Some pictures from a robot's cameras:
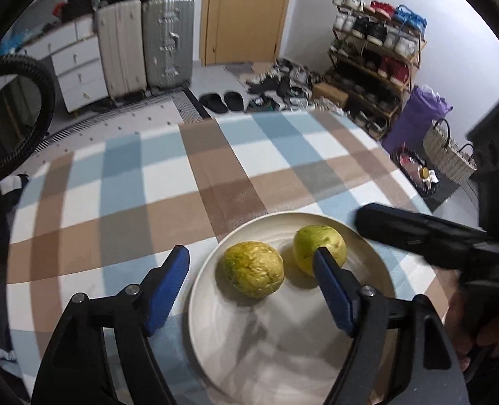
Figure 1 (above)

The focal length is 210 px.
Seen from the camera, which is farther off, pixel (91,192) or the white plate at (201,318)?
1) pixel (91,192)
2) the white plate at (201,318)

1

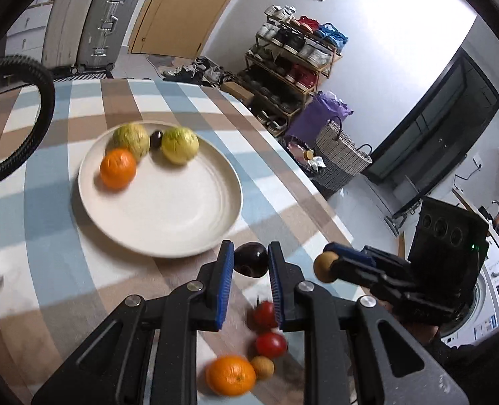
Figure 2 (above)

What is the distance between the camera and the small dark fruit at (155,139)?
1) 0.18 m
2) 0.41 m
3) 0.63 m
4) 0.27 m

4

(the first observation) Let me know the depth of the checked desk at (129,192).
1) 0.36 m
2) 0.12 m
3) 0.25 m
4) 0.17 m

3

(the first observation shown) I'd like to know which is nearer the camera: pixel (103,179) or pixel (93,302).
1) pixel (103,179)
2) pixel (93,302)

2

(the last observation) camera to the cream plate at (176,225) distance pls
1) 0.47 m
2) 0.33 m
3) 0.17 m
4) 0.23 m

4

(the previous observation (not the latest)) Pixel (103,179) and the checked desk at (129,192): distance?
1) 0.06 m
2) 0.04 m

1

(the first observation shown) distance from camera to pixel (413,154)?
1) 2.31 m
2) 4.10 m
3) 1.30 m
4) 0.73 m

4

